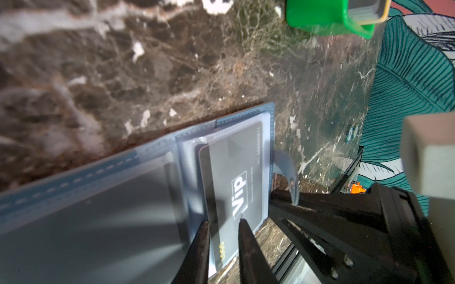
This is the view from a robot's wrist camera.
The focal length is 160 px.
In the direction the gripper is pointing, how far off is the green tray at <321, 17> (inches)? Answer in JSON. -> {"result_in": 2.4}
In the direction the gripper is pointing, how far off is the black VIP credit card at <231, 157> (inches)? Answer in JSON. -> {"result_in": 0.8}
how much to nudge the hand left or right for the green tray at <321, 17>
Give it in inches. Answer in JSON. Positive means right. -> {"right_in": 2.5}
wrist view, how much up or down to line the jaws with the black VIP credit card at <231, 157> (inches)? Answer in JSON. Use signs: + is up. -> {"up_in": 1.3}
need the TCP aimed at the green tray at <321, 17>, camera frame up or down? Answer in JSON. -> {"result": "up"}
